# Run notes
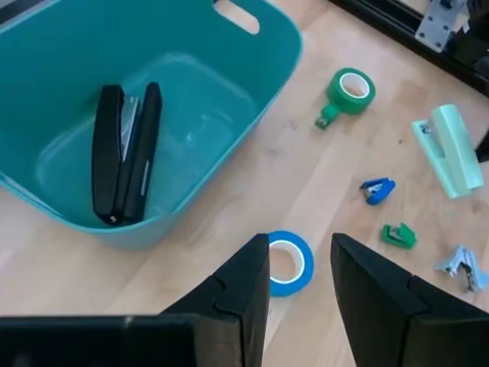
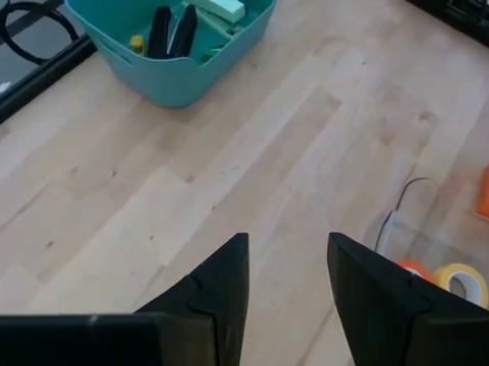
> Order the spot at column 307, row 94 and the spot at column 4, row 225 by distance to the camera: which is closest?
the spot at column 4, row 225
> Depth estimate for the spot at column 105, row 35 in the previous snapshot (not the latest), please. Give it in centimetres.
35 cm
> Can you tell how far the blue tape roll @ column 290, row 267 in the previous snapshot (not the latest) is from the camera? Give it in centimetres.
33 cm
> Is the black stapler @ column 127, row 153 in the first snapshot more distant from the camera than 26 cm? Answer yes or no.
yes
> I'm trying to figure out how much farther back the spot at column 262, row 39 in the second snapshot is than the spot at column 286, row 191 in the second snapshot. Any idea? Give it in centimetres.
10 cm
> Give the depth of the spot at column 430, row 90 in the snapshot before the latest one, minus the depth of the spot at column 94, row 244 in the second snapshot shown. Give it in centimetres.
9 cm
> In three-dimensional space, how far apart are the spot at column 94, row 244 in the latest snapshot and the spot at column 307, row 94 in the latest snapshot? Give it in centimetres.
36 cm
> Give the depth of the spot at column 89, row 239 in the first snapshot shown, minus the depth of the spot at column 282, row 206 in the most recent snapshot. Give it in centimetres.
-12 cm
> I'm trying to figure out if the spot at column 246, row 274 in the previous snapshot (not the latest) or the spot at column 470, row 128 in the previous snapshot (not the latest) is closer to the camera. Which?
the spot at column 246, row 274 in the previous snapshot (not the latest)
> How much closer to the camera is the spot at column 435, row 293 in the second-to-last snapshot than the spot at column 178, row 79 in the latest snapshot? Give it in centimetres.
35 cm
